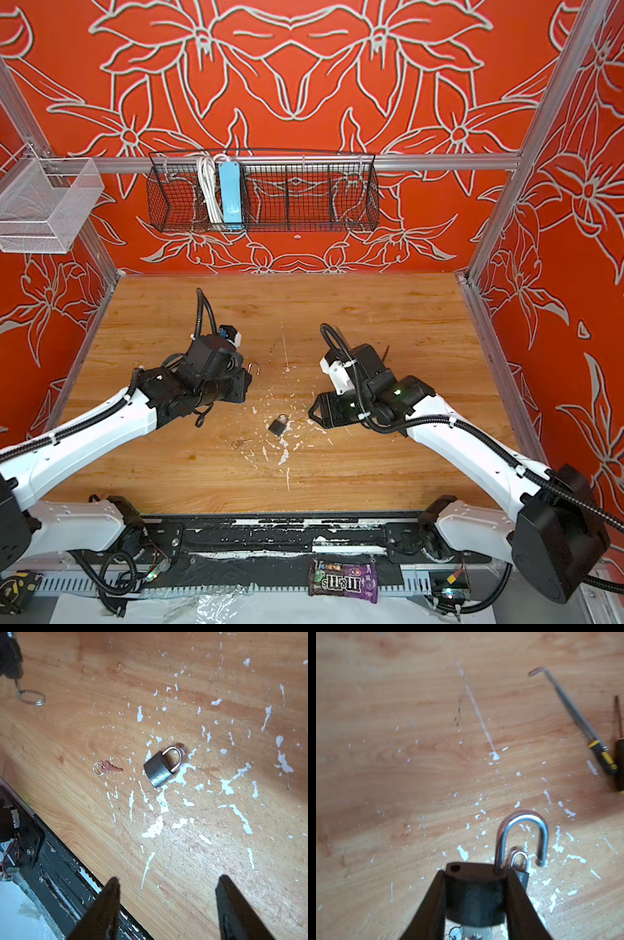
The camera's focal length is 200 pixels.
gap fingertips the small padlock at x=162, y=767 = 0.15 meters
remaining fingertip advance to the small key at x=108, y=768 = 0.20 meters
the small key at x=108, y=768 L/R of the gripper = left
